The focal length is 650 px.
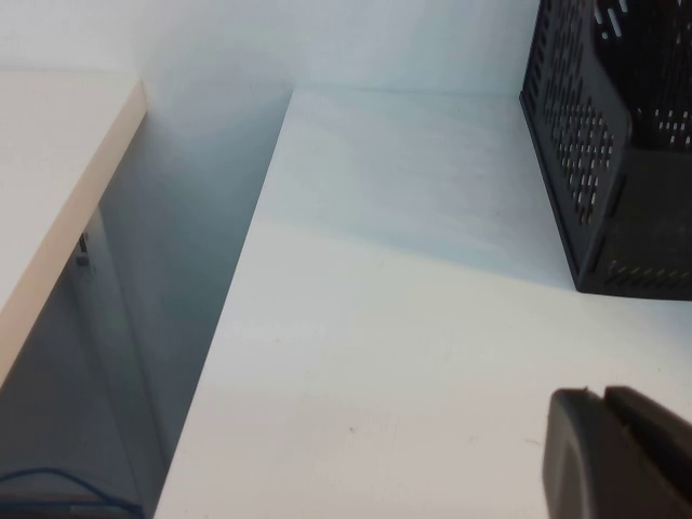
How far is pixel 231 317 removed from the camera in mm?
367

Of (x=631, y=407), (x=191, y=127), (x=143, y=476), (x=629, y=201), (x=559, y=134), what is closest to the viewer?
(x=631, y=407)

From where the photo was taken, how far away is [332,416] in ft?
1.026

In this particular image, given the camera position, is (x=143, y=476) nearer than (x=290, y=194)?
No

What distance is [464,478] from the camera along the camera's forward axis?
0.288 meters

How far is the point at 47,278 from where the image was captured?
0.440 m

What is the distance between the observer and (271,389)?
32.5cm

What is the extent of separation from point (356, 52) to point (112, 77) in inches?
9.44

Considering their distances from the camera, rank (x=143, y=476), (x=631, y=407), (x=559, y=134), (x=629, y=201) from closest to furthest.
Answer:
(x=631, y=407) < (x=629, y=201) < (x=559, y=134) < (x=143, y=476)

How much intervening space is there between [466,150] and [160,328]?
0.522m

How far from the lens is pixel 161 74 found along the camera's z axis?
64.1 centimetres

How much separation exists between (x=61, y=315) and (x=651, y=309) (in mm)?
674

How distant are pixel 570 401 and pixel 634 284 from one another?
0.310 m

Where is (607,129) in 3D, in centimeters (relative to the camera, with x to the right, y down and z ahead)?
(14.9, -7.8, 36.9)

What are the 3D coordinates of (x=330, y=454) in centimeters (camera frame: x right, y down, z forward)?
(-0.5, 8.5, 29.6)

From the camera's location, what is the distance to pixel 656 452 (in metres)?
0.089

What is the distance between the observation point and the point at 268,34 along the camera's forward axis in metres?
0.603

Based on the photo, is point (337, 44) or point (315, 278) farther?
point (337, 44)

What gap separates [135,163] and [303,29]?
0.801ft

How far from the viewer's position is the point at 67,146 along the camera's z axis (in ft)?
1.761

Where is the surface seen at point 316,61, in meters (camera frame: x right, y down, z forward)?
(-0.024, -0.194, 0.614)

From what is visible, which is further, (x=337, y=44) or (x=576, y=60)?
(x=337, y=44)

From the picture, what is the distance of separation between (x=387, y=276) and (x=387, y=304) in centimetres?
2.7
